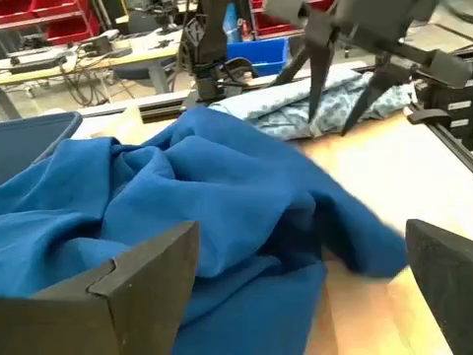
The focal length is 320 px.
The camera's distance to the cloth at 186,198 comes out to 0.190 metres.
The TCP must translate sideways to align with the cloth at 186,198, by 0.064 metres left.
